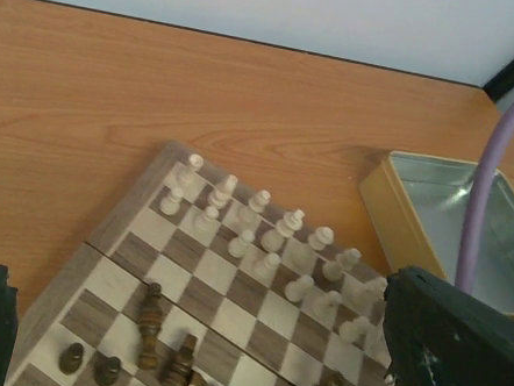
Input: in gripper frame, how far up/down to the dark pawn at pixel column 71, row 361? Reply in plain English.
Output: For the arm to point straight at the dark pawn at pixel column 71, row 361, its up/down shift in the gripper's own frame is 0.175 meters down.
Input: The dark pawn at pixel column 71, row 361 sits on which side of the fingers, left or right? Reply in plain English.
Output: Relative to the gripper, the dark pawn at pixel column 71, row 361 is on the left.
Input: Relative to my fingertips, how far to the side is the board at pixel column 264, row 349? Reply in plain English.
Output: Lining my fingers up with the board takes a sideways move of 0.049 meters right.
